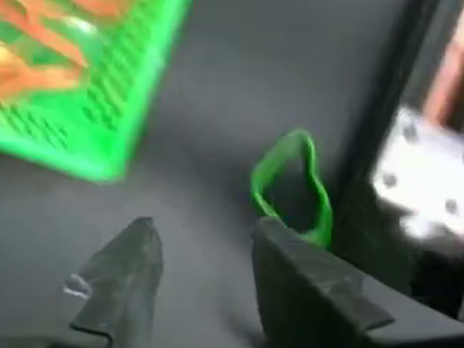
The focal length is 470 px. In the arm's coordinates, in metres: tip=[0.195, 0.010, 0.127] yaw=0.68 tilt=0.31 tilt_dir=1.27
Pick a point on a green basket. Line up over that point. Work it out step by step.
Green basket: at (70, 129)
Where the gripper would land: (119, 149)
Offset right in the image ≈ -0.026 m
Offset up in the image ≈ 0.014 m
Image right, in the arm's axes = (cos(yaw), sin(yaw)) = (cos(0.68), sin(0.68)) = (0.778, 0.629)
Image up, in the arm's axes = (-sin(yaw), cos(yaw)) = (-0.629, 0.778)
Move = offset right × image right + offset up × image up = -0.026 × (0.778, 0.629) + 0.014 × (-0.629, 0.778) = (-0.029, -0.005) m
Target = tip + move = (0.195, 0.010) + (-0.029, -0.005) = (0.166, 0.005) m
Distance to move = √((-0.029)² + (-0.005)²) = 0.029 m
Already lined up (within 0.02 m)? 0.029 ≥ 0.02, so no
